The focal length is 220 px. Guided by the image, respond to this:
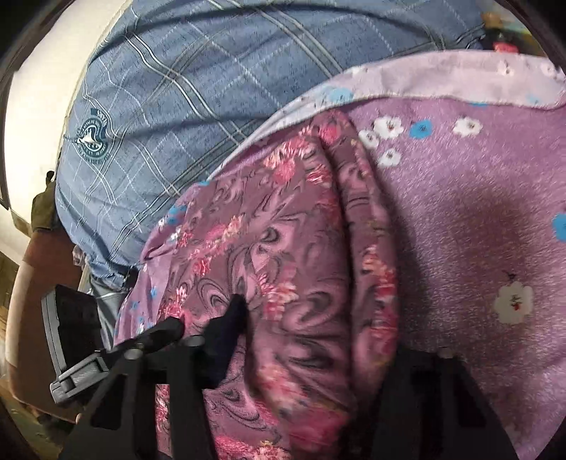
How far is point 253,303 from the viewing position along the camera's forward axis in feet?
0.36

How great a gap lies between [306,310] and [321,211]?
0.06 metres

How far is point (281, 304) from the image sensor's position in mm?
99

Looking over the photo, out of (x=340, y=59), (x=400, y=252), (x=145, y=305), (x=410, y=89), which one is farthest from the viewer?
(x=145, y=305)

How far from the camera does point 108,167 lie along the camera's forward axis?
0.31 m

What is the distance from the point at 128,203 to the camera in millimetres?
357

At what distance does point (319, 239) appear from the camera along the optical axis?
0.11 meters

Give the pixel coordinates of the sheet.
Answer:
[478,212]

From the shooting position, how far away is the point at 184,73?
0.656 ft

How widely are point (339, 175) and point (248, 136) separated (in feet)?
0.59

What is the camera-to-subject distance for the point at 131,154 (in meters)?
0.30

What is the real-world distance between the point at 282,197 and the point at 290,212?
20 millimetres

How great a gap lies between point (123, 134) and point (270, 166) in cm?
30.3

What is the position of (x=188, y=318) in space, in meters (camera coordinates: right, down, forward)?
(-0.073, 0.056, 0.142)

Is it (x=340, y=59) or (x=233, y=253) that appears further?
(x=340, y=59)

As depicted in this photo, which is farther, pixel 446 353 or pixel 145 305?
pixel 145 305

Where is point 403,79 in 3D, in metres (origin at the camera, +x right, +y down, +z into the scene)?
(0.106, -0.148, 0.134)

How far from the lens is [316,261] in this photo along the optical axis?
4.00 inches
